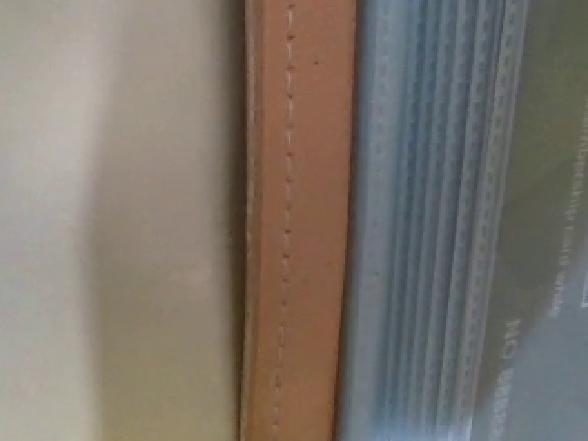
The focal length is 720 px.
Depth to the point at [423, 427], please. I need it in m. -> Approximately 0.094 m.
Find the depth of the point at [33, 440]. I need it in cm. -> Approximately 7.3 cm.
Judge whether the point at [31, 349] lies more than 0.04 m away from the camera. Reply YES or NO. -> YES.
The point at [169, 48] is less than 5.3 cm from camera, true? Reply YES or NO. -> NO.
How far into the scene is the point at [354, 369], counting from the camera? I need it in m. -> Approximately 0.086 m.
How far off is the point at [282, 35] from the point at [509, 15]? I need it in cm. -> Approximately 2.5 cm.
